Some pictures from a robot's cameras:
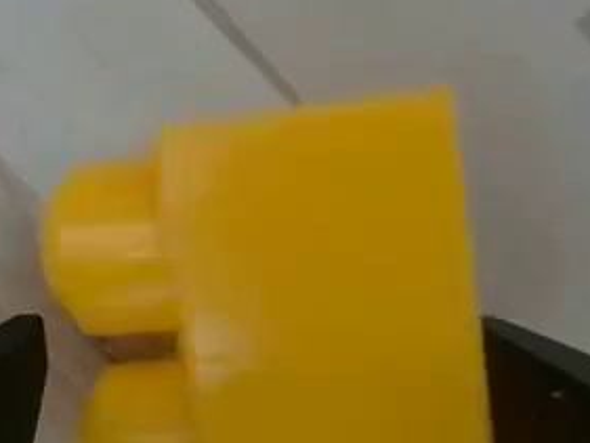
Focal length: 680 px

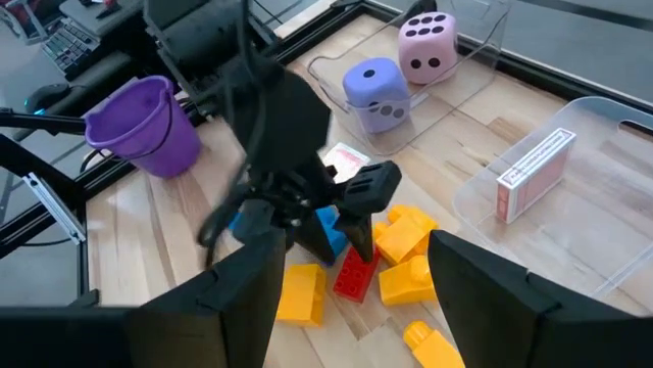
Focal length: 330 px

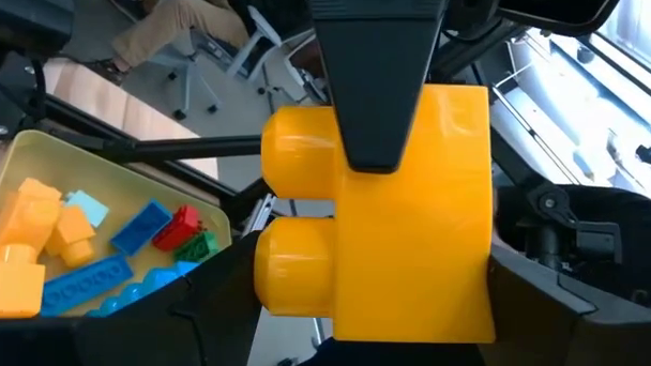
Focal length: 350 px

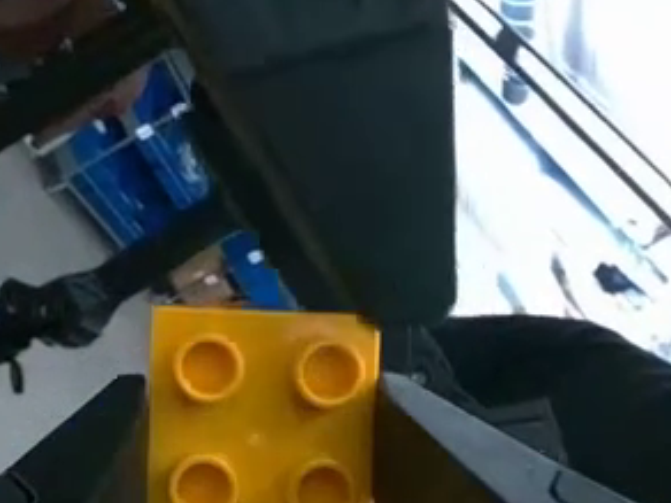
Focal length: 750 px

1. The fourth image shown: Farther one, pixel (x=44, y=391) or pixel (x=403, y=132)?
Pixel (x=44, y=391).
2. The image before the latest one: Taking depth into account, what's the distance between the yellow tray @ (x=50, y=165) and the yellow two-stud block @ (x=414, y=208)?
~16.9 inches.
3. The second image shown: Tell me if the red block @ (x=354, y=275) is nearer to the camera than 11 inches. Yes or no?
No.
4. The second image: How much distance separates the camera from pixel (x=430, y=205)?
~16.4 inches.
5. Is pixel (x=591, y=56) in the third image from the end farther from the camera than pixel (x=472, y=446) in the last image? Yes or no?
Yes.
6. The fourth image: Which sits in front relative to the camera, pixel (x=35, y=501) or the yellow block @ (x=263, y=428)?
Pixel (x=35, y=501).
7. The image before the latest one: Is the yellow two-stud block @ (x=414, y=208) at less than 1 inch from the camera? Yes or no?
No.
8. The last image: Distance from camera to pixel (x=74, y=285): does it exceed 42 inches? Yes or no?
No.
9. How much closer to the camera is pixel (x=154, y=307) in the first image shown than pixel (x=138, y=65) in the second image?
33.6 inches.
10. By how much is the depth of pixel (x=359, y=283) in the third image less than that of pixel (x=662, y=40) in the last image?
116.0 inches.
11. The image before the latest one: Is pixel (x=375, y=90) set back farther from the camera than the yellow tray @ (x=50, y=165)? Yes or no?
No.
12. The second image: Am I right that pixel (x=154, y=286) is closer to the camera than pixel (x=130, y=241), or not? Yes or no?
Yes.
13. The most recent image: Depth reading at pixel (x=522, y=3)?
~132.1 inches.
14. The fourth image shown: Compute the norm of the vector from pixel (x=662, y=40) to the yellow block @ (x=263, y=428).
~128.3 inches.
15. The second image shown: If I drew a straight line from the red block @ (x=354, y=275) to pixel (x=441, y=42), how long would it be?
~13.9 inches.
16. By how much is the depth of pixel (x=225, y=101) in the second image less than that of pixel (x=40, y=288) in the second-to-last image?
2.2 inches.
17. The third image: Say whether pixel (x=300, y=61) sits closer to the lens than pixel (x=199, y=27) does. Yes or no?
No.
